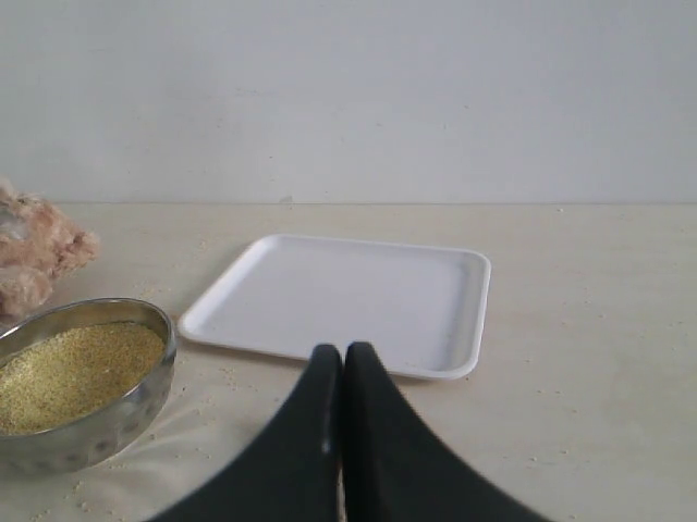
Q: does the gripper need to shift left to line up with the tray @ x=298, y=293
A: yes
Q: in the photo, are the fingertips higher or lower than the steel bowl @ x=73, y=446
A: higher
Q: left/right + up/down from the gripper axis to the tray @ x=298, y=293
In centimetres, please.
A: left 4.2 cm, then down 16.1 cm
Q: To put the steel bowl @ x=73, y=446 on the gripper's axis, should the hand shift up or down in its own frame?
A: down
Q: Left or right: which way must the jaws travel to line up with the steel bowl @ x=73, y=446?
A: left
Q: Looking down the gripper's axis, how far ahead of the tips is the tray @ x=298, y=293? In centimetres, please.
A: ~37.2 cm
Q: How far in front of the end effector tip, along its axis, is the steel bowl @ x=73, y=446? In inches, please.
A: ~6.0 in
